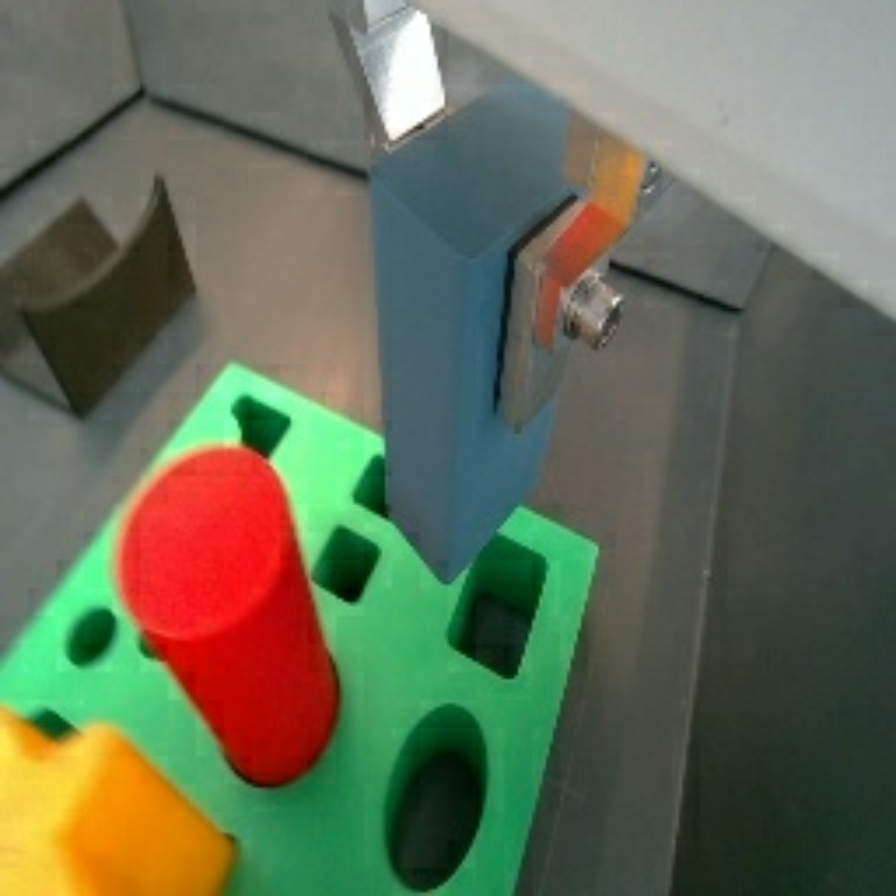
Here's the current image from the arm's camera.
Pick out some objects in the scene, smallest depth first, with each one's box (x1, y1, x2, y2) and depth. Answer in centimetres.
- yellow block: [0, 707, 234, 896], 12.6 cm
- red cylinder: [119, 448, 340, 788], 15.1 cm
- green board with holes: [0, 368, 598, 896], 26.6 cm
- dark gray curved block: [0, 178, 196, 413], 35.2 cm

